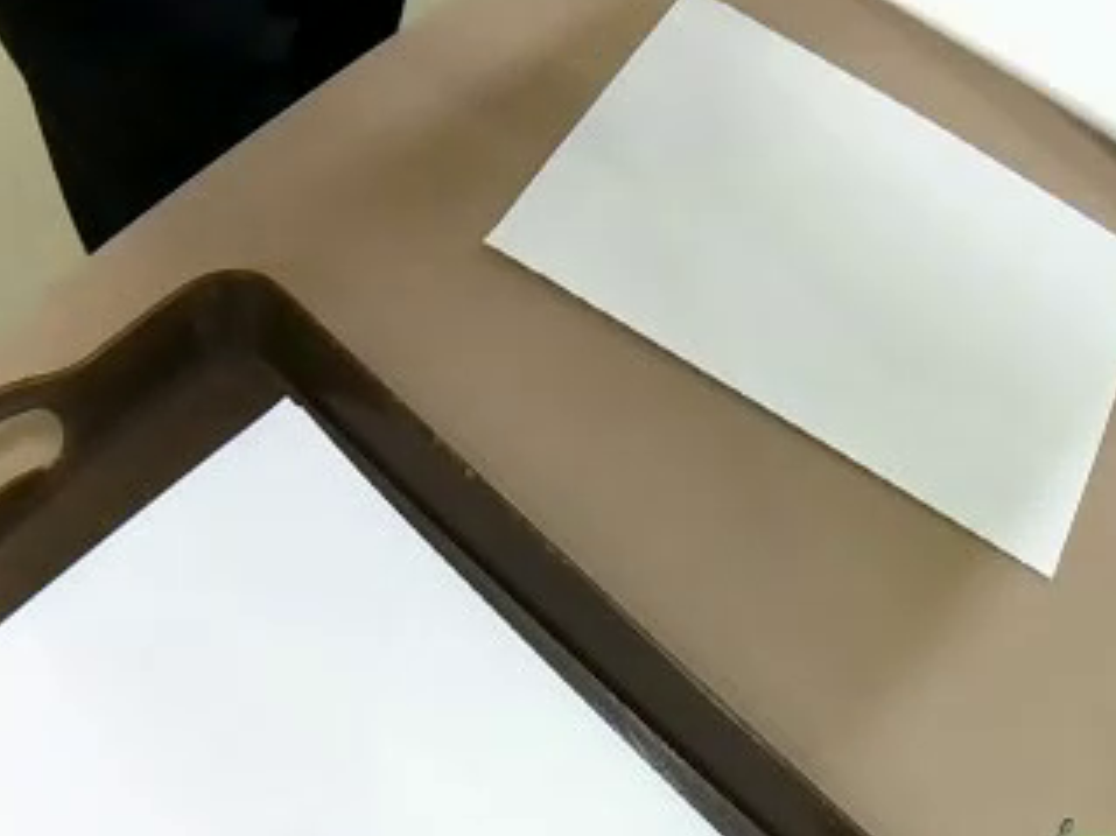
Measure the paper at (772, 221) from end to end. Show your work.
Actual size: about 29.6 cm
Endpoints: (589, 112), (1103, 418)
Apparent size = sqrt((1103 - 589)^2 + (418 - 112)^2) = 598 px
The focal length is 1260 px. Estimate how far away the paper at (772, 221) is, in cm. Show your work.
Depth = focal length * actual size / apparent size = 1260 * 29.6 / 598 = 62.4 cm
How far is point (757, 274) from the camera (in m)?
0.581
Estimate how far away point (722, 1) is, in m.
0.646
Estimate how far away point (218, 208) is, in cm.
52.4
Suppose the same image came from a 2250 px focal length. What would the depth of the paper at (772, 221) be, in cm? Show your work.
Depth = focal length * actual size / apparent size = 2250 * 29.6 / 598 = 111.4 cm
